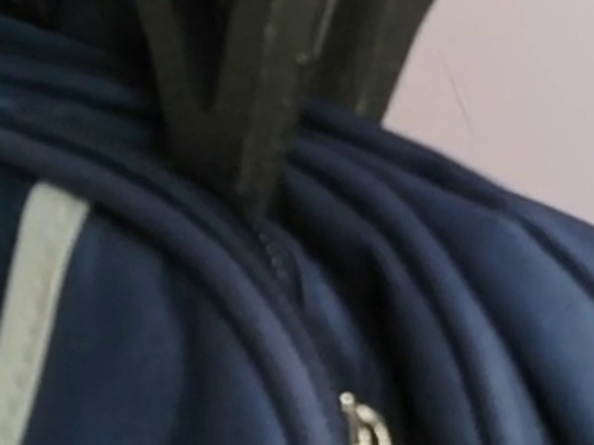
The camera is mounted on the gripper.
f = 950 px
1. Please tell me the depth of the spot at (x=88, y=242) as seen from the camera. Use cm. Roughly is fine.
about 12 centimeters
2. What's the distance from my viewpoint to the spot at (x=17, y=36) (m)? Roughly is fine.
about 0.18 meters
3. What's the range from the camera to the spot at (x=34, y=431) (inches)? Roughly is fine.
about 5 inches
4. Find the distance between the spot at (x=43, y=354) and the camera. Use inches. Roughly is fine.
about 5 inches
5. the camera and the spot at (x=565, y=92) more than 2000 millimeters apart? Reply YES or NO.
NO
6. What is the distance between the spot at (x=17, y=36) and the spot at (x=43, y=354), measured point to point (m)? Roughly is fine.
about 0.08 meters
